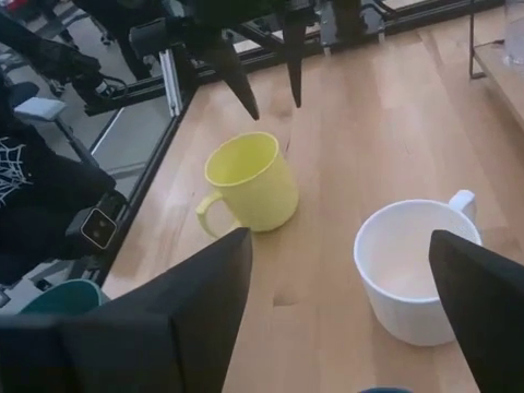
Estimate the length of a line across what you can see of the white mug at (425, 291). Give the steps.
Actual size: about 11.3 cm
Endpoints: (409, 200), (435, 344)
Size in the image = sqrt((435 - 409)^2 + (344 - 200)^2) = 146 px
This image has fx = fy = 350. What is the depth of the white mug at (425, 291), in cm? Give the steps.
Depth = focal length * actual size / size in the image = 350 * 11.3 / 146 = 27.1 cm
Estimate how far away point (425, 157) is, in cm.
42.8
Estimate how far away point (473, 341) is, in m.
0.085
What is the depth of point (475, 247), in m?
0.094
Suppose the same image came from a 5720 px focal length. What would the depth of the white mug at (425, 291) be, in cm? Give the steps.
Depth = focal length * actual size / size in the image = 5720 * 11.3 / 146 = 442.7 cm
